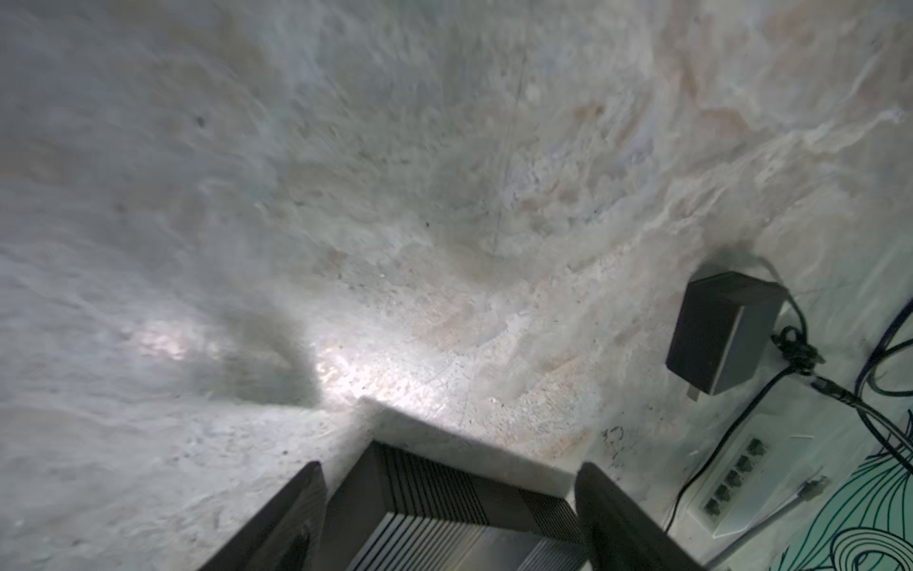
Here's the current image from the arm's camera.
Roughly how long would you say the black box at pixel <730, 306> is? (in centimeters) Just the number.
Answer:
6
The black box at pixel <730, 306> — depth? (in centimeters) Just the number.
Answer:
14
